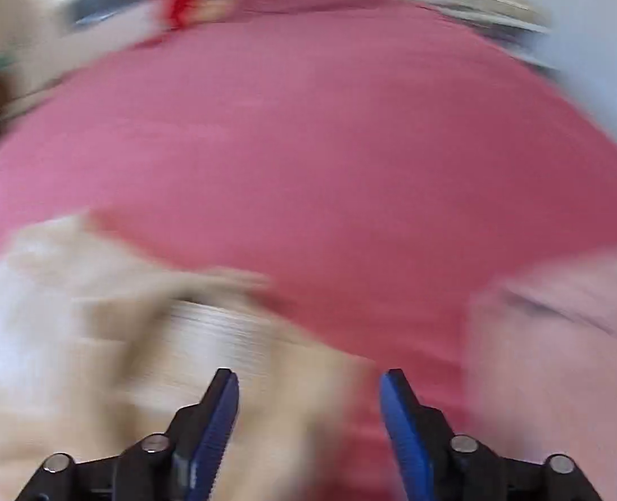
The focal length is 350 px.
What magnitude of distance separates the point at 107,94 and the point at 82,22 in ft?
4.300

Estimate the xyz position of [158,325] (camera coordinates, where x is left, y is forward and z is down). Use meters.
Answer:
(0.096, 0.205, 0.046)

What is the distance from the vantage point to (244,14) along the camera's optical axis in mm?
1147

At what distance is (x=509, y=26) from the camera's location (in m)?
1.213

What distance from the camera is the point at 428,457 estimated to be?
0.221ft

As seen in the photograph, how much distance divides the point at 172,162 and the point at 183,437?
0.392 metres

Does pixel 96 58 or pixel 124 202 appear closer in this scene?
pixel 124 202

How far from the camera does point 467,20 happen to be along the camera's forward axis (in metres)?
1.246

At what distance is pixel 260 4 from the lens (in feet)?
3.884

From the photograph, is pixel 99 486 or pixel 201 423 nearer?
pixel 99 486

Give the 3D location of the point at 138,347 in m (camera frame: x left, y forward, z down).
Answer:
(0.107, 0.196, 0.059)

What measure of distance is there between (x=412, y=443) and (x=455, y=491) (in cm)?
1.9

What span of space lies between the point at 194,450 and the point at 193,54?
951 mm

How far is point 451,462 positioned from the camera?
0.066 metres

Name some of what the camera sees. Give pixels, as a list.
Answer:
- sheet (316, 143)
- pale pink garment (599, 370)

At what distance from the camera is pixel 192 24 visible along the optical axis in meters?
1.223

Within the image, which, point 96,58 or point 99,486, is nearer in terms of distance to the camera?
point 99,486

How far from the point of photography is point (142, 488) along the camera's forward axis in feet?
0.177
